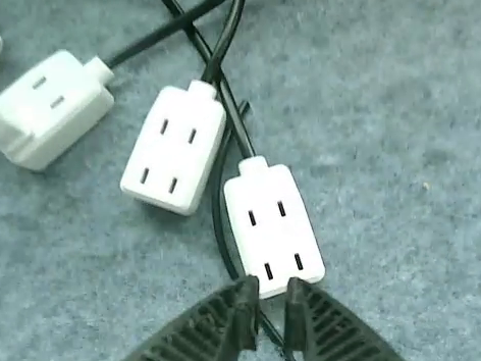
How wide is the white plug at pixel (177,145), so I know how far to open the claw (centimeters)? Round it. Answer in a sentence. The real width of the white plug at pixel (177,145) is roughly 3 cm.
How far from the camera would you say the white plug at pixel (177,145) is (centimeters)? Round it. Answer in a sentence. From the lens, the white plug at pixel (177,145) is about 18 cm away.
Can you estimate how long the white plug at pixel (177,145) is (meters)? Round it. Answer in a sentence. The maximum extent of the white plug at pixel (177,145) is roughly 0.06 m.
